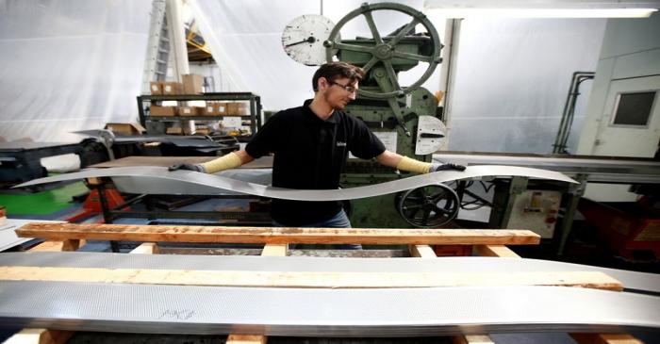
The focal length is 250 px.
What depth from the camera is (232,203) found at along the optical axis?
322cm

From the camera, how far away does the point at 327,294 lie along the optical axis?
2.06 feet

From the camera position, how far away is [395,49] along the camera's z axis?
4.89 ft

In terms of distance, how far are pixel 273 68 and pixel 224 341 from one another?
386 centimetres

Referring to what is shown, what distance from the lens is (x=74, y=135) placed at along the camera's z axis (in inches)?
157

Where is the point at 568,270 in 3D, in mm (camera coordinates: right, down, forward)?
(728, 303, 764)

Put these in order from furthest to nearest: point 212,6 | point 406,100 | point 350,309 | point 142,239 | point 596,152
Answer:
point 212,6, point 596,152, point 406,100, point 142,239, point 350,309

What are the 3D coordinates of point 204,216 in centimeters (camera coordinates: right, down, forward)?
(-91, 32, 181)

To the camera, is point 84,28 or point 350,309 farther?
point 84,28

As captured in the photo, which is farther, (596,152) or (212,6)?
(212,6)

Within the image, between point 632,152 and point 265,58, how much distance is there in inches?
185

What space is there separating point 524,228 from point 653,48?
253 centimetres

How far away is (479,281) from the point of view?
0.69 meters

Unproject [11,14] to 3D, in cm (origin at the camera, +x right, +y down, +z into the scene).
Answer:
(-435, -215, 341)

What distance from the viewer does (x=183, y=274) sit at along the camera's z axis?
683mm

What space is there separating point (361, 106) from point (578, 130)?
13.4ft

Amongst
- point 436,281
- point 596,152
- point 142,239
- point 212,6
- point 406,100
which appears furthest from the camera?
point 212,6

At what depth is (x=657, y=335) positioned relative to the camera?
0.60 m

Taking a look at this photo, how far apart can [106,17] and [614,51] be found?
6895 mm

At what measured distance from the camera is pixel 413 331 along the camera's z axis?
1.86 feet

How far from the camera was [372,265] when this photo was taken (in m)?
0.77

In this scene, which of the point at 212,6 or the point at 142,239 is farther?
the point at 212,6

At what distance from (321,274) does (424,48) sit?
1511 mm
